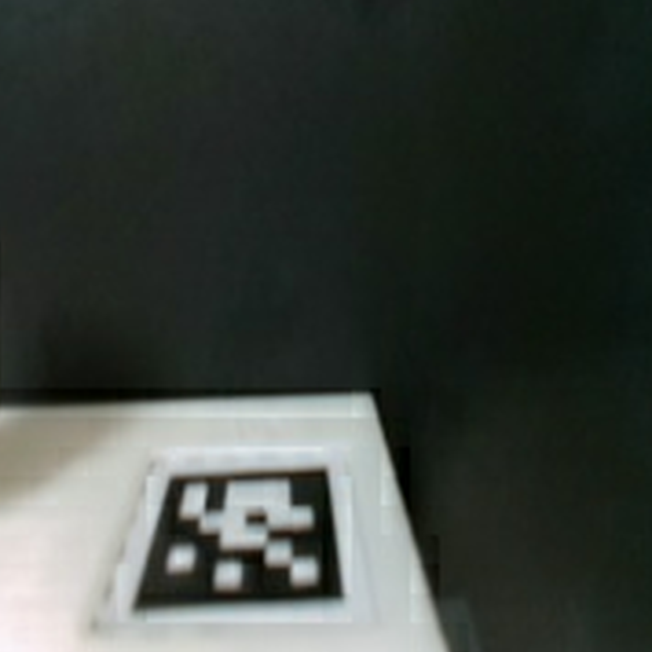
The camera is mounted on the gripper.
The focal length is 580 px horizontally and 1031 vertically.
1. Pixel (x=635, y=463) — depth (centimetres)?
Roughly 9.5 cm.
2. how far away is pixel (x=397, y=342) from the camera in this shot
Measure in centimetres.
Estimated at 9.0 cm.
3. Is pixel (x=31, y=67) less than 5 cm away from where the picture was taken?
nope
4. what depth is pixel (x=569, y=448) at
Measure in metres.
I'd estimate 0.094 m.
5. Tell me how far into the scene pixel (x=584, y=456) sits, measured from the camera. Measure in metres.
About 0.094 m from the camera.
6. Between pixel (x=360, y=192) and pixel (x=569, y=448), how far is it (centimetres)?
About 4.1 cm, straight-line.
